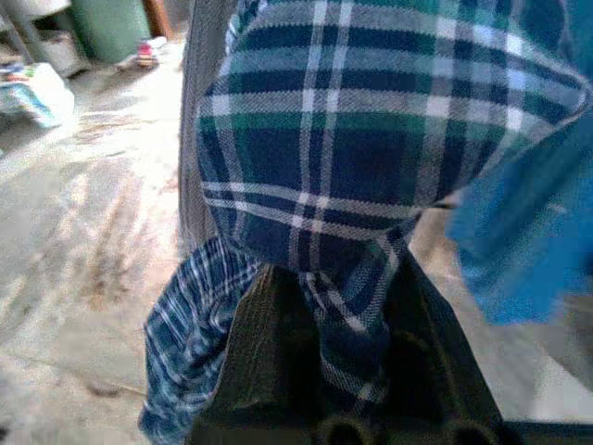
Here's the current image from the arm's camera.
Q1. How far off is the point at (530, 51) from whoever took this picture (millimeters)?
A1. 59 millimeters from the camera.

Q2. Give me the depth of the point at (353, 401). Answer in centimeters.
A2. Roughly 6.1 centimeters.

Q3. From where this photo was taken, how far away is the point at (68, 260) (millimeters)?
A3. 1100 millimeters, roughly.

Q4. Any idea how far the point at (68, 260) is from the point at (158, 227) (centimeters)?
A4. About 26.9 centimeters, straight-line.

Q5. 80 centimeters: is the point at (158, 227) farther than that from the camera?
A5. yes

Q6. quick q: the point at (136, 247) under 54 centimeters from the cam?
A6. no

